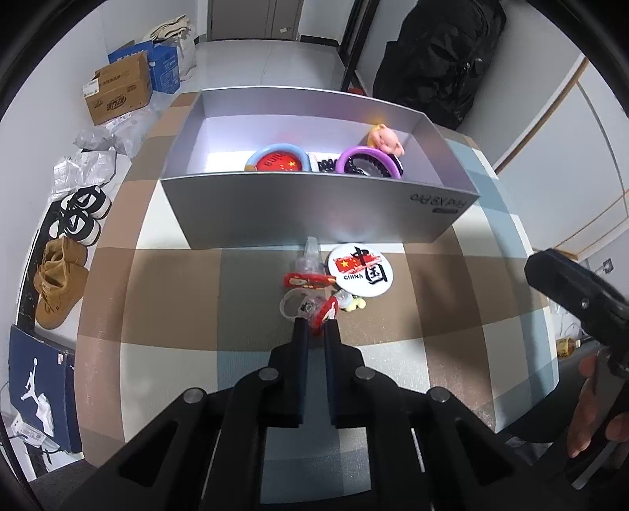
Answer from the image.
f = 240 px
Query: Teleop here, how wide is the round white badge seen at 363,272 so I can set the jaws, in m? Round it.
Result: Maybe 0.04 m.
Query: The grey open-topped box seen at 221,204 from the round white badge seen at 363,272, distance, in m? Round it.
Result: Approximately 0.09 m.
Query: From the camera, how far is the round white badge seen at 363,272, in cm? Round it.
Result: About 14 cm.
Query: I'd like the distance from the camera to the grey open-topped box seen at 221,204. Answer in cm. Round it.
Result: 11 cm or so.
